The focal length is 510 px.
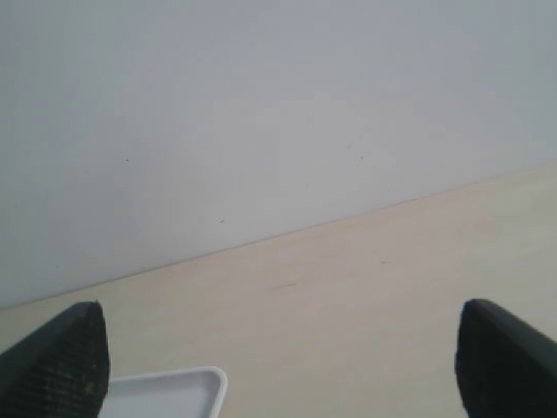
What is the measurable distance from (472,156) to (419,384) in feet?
1.251

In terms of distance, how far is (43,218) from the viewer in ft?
2.332

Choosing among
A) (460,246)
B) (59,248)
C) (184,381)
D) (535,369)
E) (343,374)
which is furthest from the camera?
(59,248)

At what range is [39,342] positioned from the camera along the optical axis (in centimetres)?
9.6

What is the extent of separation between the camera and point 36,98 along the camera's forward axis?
64.3cm

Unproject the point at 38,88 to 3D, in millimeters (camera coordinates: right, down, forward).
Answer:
(-298, -150, 638)

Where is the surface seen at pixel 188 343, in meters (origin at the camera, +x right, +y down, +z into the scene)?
(-0.096, 0.143, 0.549)

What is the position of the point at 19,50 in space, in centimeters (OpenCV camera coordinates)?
(-31.3, -19.2, 61.9)

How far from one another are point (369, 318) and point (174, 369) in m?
0.199

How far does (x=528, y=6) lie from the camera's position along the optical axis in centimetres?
61.3

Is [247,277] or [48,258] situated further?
[48,258]

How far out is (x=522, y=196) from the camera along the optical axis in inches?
25.19

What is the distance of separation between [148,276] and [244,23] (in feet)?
1.210

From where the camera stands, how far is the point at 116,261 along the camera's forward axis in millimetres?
741

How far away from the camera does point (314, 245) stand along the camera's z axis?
0.673 m

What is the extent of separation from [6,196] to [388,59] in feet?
1.755

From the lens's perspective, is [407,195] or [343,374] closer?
[343,374]

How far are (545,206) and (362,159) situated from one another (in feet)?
0.737

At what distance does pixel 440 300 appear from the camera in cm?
49.6

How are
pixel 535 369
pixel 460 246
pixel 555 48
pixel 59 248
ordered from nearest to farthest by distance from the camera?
pixel 535 369 < pixel 460 246 < pixel 555 48 < pixel 59 248

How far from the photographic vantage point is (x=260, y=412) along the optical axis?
1.403 feet

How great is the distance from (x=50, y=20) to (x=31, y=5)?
0.025 metres

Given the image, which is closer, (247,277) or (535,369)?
(535,369)
